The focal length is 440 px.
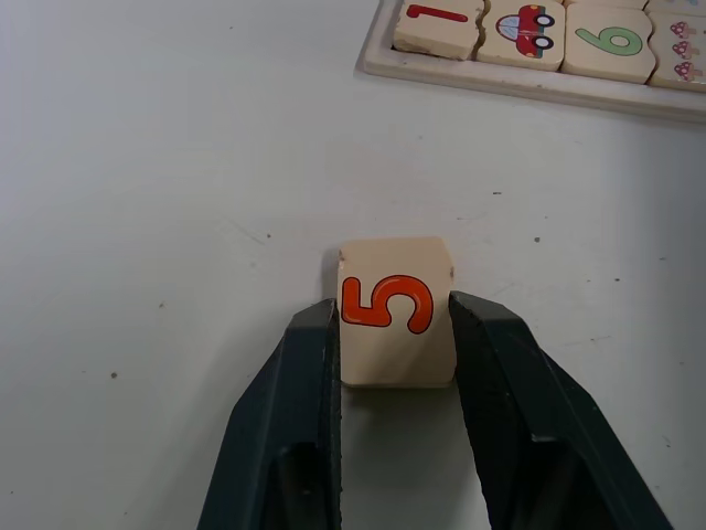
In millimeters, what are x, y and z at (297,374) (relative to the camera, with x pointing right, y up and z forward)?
(-9, -17, 69)

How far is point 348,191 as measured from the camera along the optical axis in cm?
12.2

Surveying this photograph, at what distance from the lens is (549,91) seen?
0.136m

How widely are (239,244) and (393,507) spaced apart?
7.2 centimetres

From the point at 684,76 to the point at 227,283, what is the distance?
151mm

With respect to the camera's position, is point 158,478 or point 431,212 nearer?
point 158,478

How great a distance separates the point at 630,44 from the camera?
0.465ft

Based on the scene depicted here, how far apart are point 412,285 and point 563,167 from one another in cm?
6.2

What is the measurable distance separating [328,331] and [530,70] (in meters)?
0.114

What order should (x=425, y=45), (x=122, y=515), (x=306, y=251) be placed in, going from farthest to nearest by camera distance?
1. (x=425, y=45)
2. (x=306, y=251)
3. (x=122, y=515)

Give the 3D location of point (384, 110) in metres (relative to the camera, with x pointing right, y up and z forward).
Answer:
(0.010, 0.049, 0.137)

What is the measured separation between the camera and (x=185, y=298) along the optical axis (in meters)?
0.108

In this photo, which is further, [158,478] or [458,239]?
[458,239]

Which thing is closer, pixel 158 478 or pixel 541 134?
pixel 158 478

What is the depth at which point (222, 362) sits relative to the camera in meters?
0.099

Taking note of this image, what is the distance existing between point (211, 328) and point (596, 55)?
0.474ft

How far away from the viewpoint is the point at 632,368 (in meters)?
0.097

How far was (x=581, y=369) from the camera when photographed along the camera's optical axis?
97 millimetres

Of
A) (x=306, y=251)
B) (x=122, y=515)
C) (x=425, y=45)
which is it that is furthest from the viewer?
(x=425, y=45)

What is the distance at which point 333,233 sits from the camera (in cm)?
11.6

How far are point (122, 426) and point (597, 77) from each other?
0.166m

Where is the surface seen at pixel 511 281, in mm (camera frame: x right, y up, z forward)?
(39, -4, 108)

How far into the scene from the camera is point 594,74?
0.138 metres
